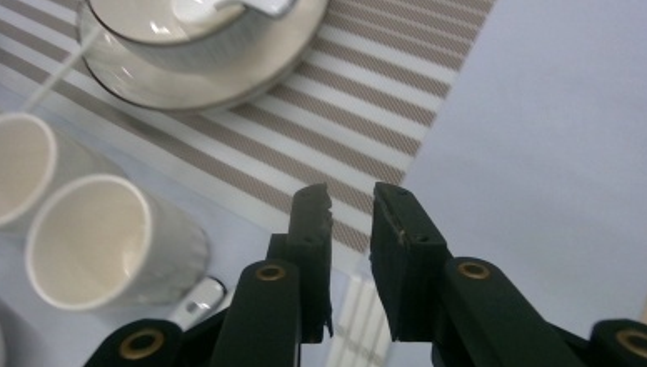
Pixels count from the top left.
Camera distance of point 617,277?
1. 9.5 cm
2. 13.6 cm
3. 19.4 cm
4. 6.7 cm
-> 3
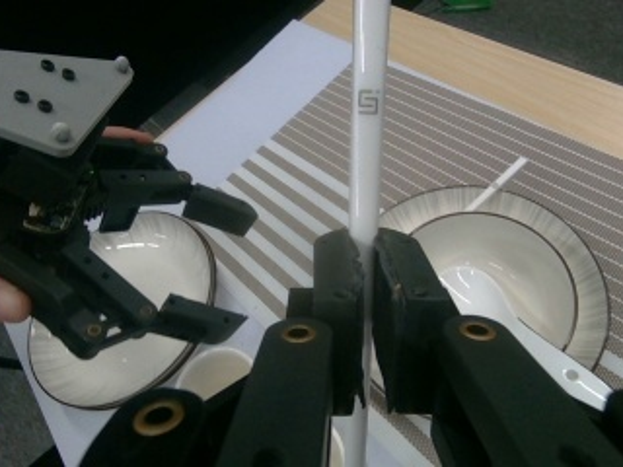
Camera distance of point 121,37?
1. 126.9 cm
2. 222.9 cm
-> 1
